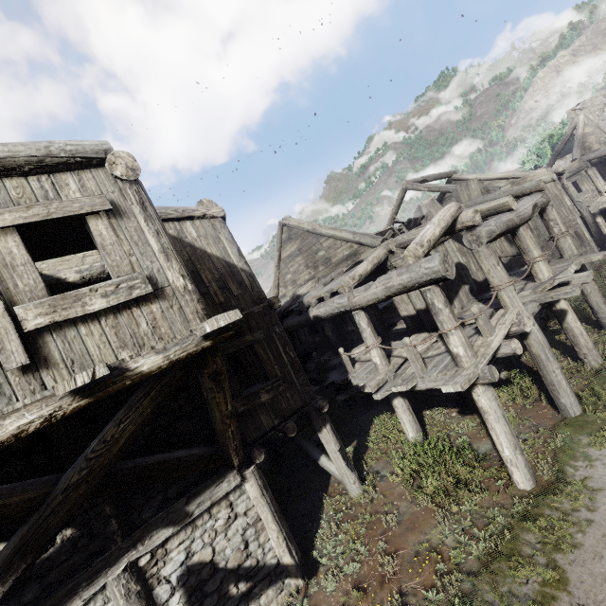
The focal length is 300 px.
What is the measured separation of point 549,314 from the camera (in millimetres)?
12086

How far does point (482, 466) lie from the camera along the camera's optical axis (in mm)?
6934

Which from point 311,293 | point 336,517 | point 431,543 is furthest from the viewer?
point 311,293

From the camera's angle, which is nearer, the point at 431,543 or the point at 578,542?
the point at 578,542

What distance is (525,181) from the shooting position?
14961mm

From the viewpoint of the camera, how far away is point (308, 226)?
12.1 meters

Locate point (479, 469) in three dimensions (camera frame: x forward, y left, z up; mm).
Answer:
(6641, -3870, -3642)

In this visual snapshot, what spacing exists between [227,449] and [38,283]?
402 centimetres

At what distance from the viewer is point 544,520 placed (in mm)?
5098

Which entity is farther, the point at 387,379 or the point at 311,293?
the point at 311,293

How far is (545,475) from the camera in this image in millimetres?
6023

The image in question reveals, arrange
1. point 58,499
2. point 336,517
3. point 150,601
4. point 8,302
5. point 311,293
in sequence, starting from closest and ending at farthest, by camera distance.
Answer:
1. point 8,302
2. point 58,499
3. point 150,601
4. point 336,517
5. point 311,293

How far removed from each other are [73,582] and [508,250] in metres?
15.4

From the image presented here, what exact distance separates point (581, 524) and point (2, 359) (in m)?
8.18

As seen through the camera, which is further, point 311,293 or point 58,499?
point 311,293

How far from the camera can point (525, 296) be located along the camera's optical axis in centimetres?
800

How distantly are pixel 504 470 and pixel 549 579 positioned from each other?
2.33 metres

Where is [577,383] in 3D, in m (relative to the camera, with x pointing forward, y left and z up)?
(8.07, -7.30, -2.16)

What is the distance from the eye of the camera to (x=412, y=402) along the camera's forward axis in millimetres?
10500

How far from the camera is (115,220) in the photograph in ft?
13.4

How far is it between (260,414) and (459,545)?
4.44 m

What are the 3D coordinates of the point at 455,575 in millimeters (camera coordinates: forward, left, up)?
(5070, -2559, -4555)

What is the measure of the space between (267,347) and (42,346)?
4495mm
